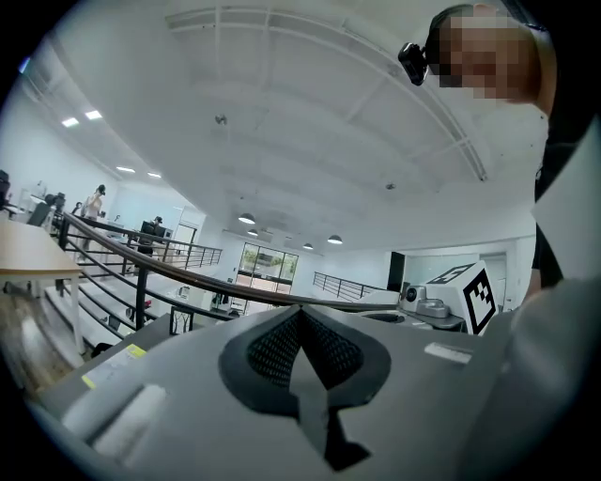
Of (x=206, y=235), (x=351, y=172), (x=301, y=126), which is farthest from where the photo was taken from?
(x=206, y=235)

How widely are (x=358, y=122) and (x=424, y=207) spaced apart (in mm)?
3081

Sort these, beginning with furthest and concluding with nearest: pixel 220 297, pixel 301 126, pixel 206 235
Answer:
1. pixel 220 297
2. pixel 206 235
3. pixel 301 126

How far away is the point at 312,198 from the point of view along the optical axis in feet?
16.17

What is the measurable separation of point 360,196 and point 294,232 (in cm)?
411.5

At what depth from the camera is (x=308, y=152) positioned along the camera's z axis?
117.17 inches

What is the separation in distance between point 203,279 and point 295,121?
291.1 centimetres

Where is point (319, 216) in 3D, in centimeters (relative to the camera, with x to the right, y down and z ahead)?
(83.8, -93.4, 612.7)

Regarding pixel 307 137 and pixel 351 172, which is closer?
pixel 307 137

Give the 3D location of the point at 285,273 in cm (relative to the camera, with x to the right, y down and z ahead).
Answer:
(-76.5, 188.4, 722.8)

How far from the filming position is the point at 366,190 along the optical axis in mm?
3819

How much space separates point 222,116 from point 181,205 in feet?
15.33

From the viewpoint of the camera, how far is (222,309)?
6.82m

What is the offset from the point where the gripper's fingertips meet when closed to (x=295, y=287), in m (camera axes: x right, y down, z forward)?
(-0.281, 2.543, 6.966)

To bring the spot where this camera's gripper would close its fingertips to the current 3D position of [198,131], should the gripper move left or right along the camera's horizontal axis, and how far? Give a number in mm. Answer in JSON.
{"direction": "left", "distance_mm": 2175}

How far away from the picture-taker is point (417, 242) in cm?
335.6

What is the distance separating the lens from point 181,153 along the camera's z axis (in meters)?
2.14

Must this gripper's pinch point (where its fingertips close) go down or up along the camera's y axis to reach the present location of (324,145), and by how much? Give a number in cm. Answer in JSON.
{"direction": "up", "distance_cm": 202.3}

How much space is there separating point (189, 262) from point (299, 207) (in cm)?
467.9

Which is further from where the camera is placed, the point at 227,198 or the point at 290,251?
the point at 290,251

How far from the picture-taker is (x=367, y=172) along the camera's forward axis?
3121 mm

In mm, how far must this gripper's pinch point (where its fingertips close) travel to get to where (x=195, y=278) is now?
993

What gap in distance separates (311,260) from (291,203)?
3427 mm

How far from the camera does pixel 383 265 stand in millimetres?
4698

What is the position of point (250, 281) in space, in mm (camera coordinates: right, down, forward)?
(-2588, 2245, 6887)

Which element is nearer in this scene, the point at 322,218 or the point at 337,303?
the point at 337,303

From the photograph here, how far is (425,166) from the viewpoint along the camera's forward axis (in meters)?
2.29
